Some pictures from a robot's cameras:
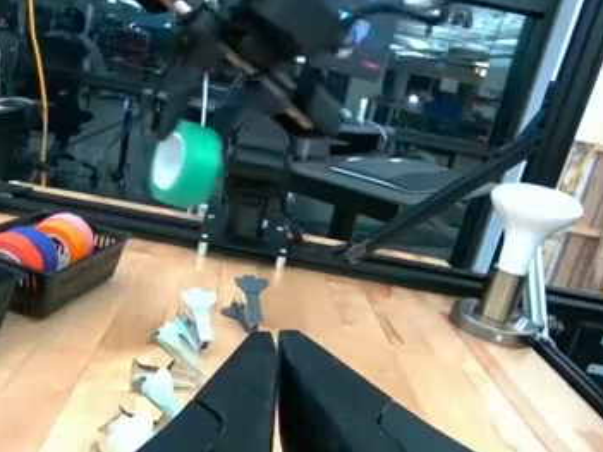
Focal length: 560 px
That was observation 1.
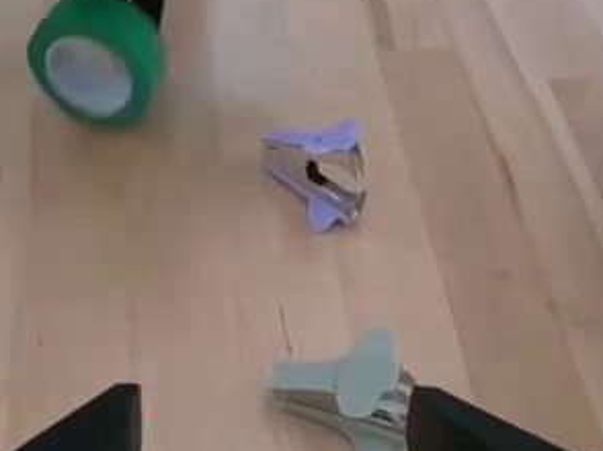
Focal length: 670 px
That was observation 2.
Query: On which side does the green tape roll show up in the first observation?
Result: left
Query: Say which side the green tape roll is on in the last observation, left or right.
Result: left
